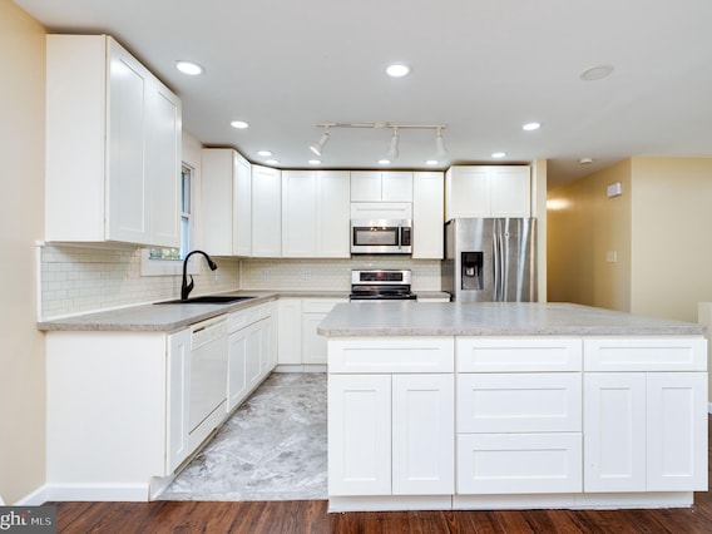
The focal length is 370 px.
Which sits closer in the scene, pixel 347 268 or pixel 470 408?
pixel 470 408

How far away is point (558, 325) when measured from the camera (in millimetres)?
1756

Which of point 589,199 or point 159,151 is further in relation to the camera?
point 589,199

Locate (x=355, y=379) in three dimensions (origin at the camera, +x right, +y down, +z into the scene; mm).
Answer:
(0, 537, 1764)

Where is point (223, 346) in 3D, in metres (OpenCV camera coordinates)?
(-0.96, 0.58, 2.73)

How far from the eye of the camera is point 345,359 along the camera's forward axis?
5.78ft

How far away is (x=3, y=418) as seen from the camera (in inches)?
67.5

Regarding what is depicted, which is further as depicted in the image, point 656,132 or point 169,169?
point 656,132

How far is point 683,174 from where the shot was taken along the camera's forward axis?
3728 mm

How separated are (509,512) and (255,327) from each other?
8.06 ft

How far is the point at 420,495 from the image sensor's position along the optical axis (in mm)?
1825

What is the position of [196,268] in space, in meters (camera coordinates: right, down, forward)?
(-1.53, 0.02, 3.61)

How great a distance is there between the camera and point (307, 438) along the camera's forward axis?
2.63 m

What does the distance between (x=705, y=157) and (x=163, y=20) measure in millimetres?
4938

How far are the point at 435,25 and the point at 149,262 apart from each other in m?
2.51

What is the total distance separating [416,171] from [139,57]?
9.73ft

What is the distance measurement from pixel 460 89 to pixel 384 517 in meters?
2.52

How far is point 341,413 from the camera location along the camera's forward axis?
5.78ft

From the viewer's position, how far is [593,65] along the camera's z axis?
2.07 metres

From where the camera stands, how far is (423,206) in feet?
14.2

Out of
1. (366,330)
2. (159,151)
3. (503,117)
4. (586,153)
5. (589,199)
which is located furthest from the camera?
(589,199)

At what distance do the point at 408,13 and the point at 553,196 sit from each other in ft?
15.7

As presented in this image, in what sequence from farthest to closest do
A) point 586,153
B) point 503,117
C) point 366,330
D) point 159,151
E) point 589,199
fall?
1. point 589,199
2. point 586,153
3. point 503,117
4. point 159,151
5. point 366,330
